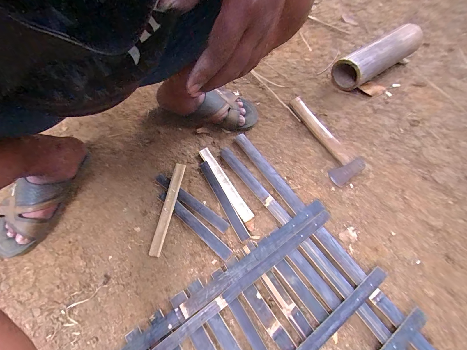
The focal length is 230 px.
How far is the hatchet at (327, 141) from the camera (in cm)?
62.6
